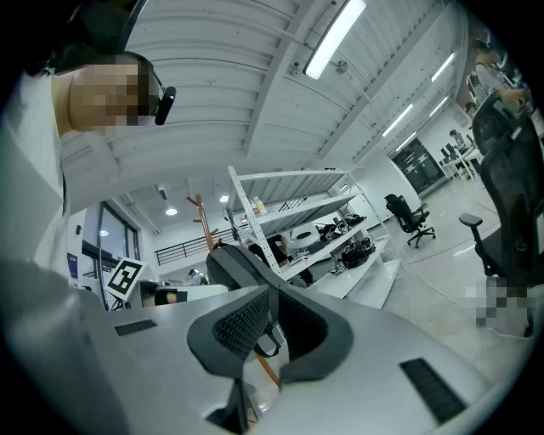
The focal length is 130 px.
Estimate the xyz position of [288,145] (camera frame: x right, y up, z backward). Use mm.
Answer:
(332, 1571, -2431)

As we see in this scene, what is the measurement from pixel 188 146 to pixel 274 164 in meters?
1.81

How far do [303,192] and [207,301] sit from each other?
2151 millimetres

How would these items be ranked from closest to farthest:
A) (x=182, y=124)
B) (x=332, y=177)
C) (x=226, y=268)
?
(x=226, y=268) → (x=182, y=124) → (x=332, y=177)

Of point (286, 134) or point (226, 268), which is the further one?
point (286, 134)

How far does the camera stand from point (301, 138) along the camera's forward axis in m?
2.38

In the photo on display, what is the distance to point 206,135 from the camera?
144.9 cm

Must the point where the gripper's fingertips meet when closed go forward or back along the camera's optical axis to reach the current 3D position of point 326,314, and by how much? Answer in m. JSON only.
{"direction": "back", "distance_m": 0.049}

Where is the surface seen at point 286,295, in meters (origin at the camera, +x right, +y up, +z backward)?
(0.010, -0.055, -0.087)

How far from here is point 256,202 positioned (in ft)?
3.49

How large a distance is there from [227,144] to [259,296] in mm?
2180

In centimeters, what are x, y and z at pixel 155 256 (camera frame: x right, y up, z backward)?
(-534.3, -162.2, -452.8)

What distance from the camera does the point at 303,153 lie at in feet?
9.34

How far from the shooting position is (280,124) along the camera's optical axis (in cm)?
186.6

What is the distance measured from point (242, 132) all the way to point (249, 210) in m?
1.50

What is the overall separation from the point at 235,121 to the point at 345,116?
2424 millimetres

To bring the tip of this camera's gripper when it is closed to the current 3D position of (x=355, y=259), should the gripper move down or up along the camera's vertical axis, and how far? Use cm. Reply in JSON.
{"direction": "down", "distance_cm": 41.8}

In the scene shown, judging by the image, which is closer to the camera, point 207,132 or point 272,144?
point 207,132

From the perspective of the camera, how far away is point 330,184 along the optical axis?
2314mm

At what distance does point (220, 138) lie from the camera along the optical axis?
1604 millimetres

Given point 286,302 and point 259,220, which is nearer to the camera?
point 286,302

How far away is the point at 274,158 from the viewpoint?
2588mm

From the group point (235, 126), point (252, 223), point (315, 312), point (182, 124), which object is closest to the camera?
point (315, 312)

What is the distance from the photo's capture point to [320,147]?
9.486 ft

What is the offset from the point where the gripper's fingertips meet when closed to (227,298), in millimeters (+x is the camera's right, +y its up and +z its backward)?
(-23, 2, 33)

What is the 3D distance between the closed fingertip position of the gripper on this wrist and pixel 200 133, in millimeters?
2003

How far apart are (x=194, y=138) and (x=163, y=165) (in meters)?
0.58
